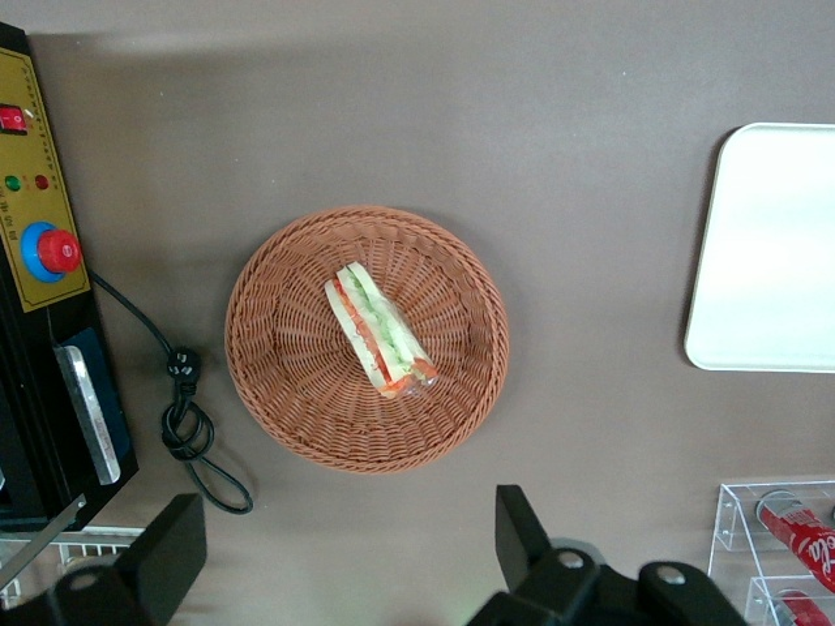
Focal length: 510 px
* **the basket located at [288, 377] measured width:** 29 cm.
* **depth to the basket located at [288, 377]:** 58 cm.
